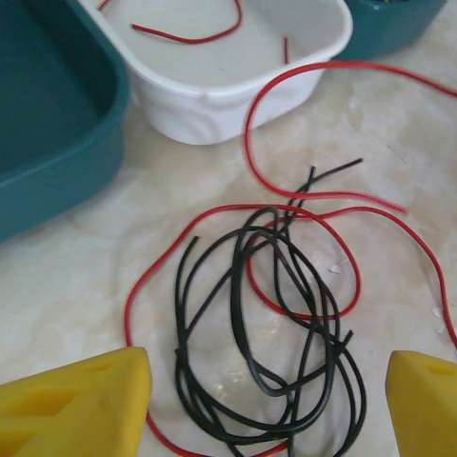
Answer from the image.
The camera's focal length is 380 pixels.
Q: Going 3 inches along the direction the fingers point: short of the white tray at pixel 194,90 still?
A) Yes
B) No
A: A) Yes
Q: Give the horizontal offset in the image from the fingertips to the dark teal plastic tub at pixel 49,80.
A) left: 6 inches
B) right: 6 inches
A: A) left: 6 inches
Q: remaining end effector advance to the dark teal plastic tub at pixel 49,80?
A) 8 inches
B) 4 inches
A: A) 8 inches
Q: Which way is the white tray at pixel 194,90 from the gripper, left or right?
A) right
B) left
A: B) left
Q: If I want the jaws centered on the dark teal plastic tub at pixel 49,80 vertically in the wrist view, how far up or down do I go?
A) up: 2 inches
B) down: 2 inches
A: A) up: 2 inches
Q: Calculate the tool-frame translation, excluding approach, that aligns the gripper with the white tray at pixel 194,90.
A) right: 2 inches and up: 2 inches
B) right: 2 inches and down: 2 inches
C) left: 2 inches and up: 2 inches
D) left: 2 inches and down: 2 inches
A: C) left: 2 inches and up: 2 inches
